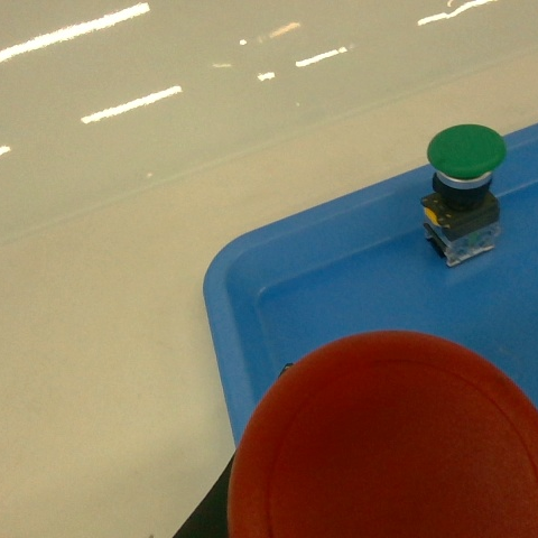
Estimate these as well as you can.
> how far is the green button from the camera along each axis (x right, y down, z forward)? give three numbers in cm.
(7.0, -6.4, 22.4)
